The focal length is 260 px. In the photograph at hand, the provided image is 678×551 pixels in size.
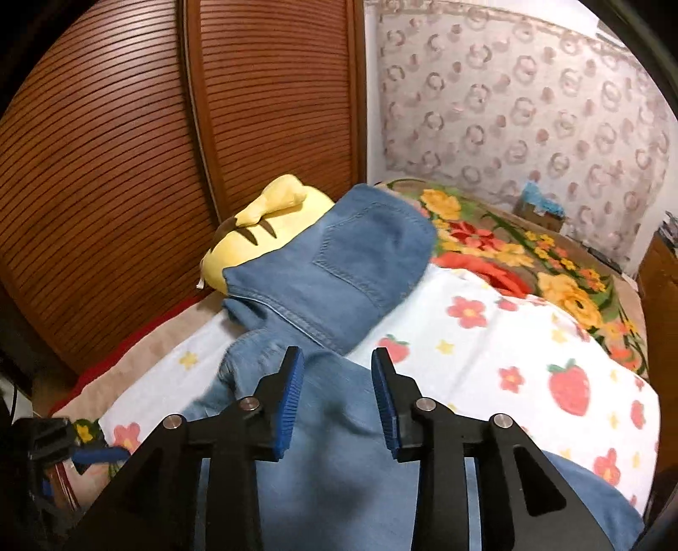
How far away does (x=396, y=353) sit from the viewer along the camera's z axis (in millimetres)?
281

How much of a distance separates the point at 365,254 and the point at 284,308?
0.376 feet

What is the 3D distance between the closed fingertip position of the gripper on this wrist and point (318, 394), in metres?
0.10

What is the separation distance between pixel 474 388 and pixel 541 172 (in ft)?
5.80

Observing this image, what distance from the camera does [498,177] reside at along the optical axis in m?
1.46

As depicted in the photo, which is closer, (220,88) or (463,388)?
(463,388)

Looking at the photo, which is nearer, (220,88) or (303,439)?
(303,439)

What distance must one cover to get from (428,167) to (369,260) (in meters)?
1.82

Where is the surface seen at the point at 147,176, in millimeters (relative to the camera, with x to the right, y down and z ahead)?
(-486, -295, 515)

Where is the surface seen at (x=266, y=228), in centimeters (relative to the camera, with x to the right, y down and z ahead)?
(-15.8, -14.1, 58.3)

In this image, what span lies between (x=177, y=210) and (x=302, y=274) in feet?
1.84

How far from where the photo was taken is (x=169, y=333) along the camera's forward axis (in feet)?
2.02

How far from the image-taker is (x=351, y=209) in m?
0.35

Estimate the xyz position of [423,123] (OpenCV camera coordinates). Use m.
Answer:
(0.624, -1.193, 1.568)

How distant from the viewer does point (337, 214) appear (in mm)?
358

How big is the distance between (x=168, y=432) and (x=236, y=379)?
154 millimetres

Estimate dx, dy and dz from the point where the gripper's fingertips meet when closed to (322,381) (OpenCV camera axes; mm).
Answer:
(-13, 40, 90)

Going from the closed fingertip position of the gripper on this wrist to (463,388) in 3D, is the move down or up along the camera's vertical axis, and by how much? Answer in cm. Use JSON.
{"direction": "down", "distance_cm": 6.6}

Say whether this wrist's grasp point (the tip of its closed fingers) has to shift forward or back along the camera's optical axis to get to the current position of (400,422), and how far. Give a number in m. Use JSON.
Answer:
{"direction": "back", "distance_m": 0.056}

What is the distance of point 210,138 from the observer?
586 mm

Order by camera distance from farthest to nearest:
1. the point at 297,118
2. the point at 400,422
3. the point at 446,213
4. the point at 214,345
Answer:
the point at 446,213 > the point at 297,118 > the point at 214,345 > the point at 400,422

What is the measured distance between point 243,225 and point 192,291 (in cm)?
37.3

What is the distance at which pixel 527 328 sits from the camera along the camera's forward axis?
0.931 ft

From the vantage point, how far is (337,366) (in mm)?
229

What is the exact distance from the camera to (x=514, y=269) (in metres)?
0.79

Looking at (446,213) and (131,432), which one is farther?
(446,213)

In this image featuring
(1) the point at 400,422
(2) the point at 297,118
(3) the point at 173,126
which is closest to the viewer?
(1) the point at 400,422
